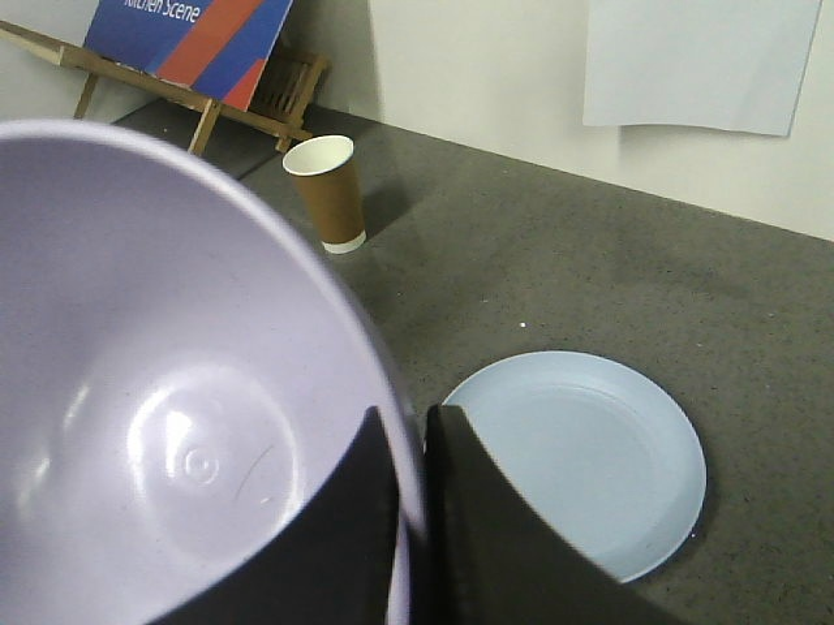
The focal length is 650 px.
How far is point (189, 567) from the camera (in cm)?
15.9
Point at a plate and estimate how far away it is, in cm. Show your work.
Location: (589, 439)
Edge pixels: (507, 358), (686, 537)
Apparent size = √((686 - 507)² + (537 - 358)²) = 253 px
True size ≈ 21.0 cm
Depth = focal length × true size / apparent size = 650 × 21.0 / 253 = 54.0 cm
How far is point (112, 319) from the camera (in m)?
0.162
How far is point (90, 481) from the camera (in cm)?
16.4
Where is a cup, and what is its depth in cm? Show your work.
Location: (319, 166)
Edge pixels: (315, 138), (332, 253)
Apparent size = √((332 - 315)² + (253 - 138)²) = 116 px
True size ≈ 14.4 cm
Depth = focal length × true size / apparent size = 650 × 14.4 / 116 = 80.7 cm
